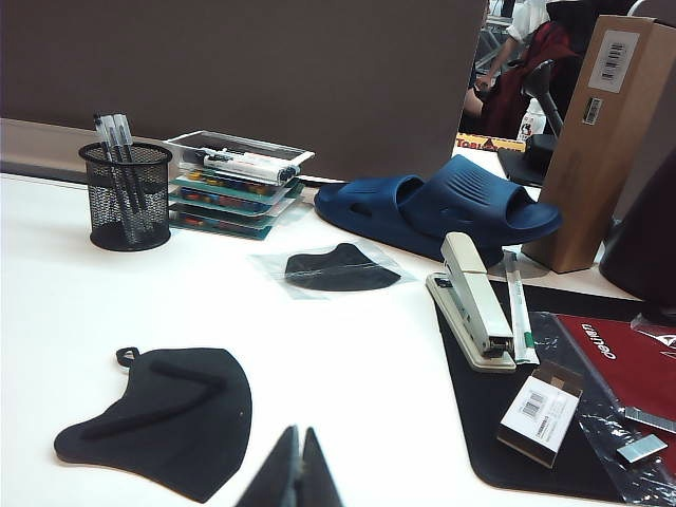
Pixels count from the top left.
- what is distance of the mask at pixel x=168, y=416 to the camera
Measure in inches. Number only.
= 12.3
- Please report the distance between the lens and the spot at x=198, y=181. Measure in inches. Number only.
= 23.8
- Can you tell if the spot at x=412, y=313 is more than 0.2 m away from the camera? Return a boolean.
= true
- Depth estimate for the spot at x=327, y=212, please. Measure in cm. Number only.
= 66.4
